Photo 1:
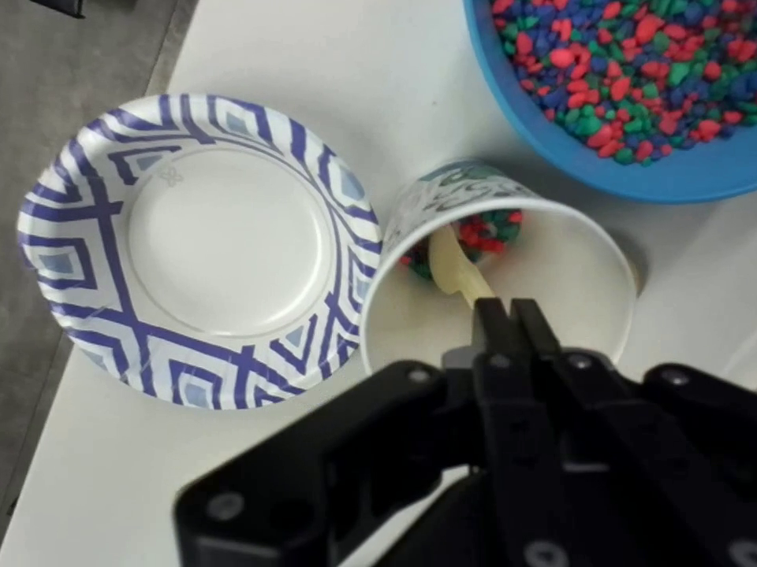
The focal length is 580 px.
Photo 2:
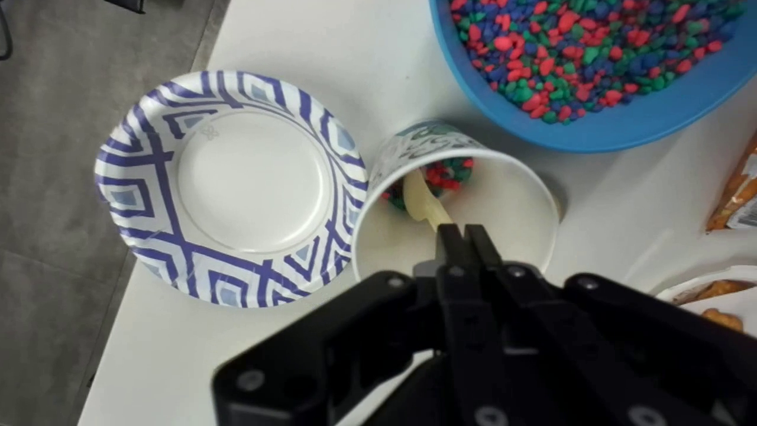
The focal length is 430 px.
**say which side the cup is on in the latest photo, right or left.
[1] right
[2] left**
[1] right

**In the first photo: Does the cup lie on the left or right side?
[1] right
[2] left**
[1] right

